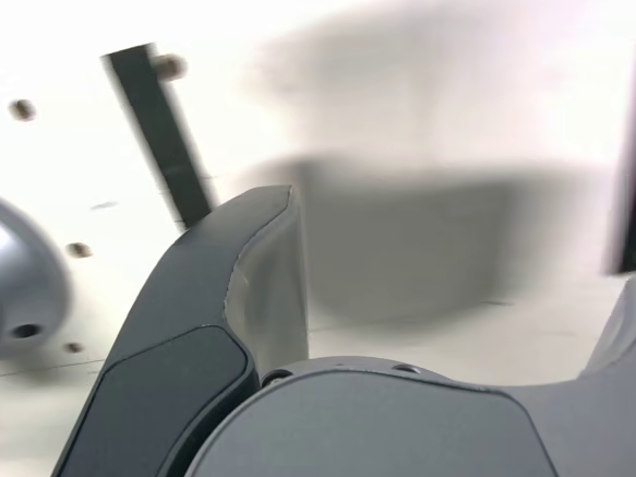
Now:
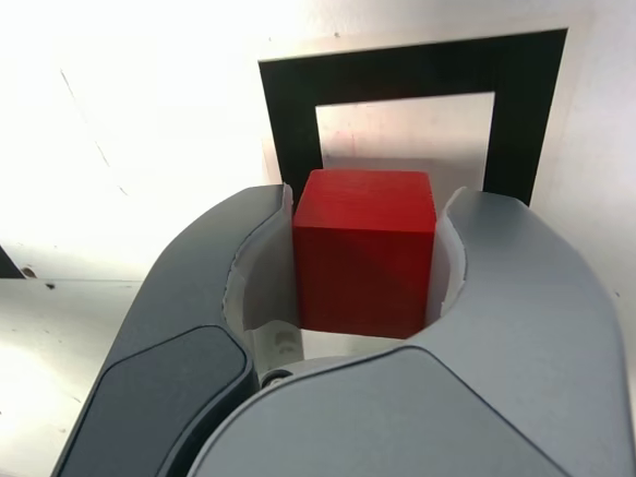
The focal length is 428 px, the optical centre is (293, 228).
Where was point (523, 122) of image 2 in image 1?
out of view
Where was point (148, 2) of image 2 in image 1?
out of view
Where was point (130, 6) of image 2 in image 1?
[528, 3]
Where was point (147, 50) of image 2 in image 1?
[529, 49]
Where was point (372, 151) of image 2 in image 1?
out of view
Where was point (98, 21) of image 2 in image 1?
[484, 24]
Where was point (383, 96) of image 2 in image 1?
out of view
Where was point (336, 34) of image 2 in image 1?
out of view
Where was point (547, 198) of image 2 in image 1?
out of view
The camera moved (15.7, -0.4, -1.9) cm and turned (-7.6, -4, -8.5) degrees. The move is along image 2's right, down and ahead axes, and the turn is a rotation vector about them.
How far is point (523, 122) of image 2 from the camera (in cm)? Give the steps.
In image 1: out of view, so can't triangulate
Depth by eye ≈ 14.7 cm
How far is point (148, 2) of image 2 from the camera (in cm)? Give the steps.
In image 1: out of view, so can't triangulate
Depth by eye ≈ 14.3 cm
